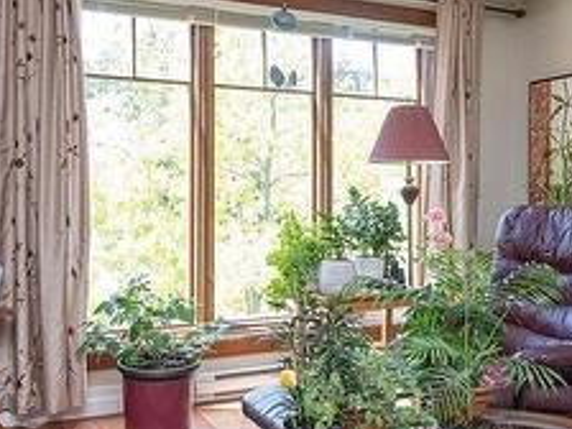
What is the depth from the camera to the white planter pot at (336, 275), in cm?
337.5
